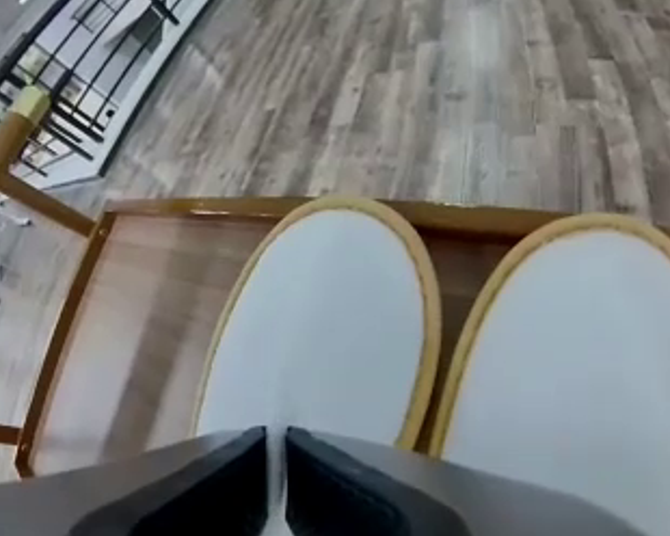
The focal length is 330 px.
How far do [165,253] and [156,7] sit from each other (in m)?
3.25

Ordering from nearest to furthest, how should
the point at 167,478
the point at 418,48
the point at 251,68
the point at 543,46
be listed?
1. the point at 167,478
2. the point at 543,46
3. the point at 418,48
4. the point at 251,68

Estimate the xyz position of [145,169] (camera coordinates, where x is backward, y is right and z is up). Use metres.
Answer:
(-1.681, -1.096, 0.594)

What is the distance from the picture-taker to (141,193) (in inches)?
62.54

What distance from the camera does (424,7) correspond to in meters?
1.25

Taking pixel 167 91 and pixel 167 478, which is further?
pixel 167 91

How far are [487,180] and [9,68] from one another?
2623mm

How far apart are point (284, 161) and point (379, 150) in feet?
1.22

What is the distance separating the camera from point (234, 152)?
53.46 inches

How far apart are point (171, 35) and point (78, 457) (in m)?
3.38

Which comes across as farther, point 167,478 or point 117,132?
point 117,132

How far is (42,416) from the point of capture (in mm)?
220

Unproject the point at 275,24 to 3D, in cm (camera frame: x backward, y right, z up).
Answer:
(-172.3, -31.1, 149.7)

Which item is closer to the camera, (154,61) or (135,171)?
(135,171)

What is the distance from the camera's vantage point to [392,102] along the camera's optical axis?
1.10 m

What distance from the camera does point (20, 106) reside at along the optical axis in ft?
0.62

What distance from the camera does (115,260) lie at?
0.25 meters

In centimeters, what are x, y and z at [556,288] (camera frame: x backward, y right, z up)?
(-11.6, 8.4, -0.7)

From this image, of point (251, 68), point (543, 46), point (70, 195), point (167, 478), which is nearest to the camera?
point (167, 478)

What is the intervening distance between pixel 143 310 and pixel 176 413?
8.6 cm

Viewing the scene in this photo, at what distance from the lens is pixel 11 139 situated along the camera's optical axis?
18.7 centimetres

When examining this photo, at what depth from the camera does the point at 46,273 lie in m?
1.86

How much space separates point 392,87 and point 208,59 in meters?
1.54
